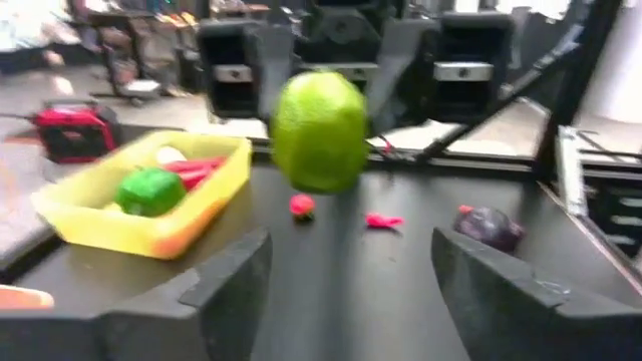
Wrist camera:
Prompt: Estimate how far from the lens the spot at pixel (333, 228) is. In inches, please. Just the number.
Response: 18.0

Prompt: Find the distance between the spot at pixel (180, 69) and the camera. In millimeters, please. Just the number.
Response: 4043

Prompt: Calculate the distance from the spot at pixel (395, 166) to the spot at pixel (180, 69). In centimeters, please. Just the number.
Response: 416.8

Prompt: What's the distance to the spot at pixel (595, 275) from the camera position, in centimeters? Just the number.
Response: 38.6

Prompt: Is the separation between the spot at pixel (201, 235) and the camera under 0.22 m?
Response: Nope

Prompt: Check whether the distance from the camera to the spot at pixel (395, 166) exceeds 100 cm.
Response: Nope

